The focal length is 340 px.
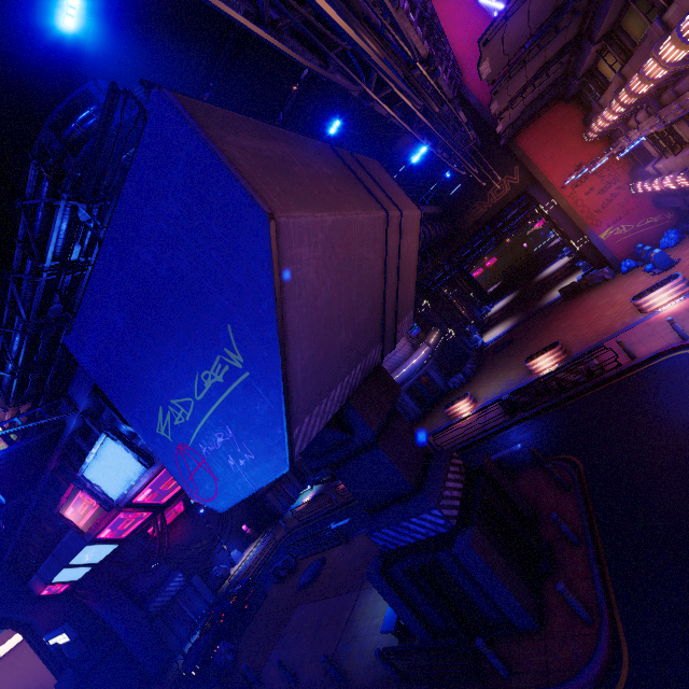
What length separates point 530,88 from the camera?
691 inches

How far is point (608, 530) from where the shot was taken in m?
9.76

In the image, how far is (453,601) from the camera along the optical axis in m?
9.61

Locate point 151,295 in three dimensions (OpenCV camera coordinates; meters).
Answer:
(-3.98, -1.01, 7.09)

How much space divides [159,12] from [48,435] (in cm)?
1297

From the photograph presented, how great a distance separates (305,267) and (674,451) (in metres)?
12.3

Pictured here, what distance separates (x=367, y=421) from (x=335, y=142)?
63.3 feet

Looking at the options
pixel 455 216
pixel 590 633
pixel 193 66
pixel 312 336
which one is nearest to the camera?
pixel 312 336

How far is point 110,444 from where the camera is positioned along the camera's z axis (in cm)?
973

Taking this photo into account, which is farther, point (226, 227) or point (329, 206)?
point (329, 206)

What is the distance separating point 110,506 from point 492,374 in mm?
24362

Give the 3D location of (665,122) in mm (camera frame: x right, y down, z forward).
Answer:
(13774, -9528, 14766)

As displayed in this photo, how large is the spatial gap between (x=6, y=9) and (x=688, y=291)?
26.2 metres

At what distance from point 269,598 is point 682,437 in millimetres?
22233

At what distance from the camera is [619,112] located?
1644 centimetres

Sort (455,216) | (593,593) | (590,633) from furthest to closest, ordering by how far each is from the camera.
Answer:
(455,216)
(593,593)
(590,633)

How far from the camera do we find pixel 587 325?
70.8 ft

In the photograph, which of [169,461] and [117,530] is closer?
[169,461]

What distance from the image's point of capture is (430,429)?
25.9 m

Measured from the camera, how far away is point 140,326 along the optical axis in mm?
7602

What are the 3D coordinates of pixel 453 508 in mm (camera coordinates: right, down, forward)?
(3142, 4721, 9906)

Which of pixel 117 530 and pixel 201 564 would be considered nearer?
pixel 117 530

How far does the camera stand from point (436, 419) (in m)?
26.7
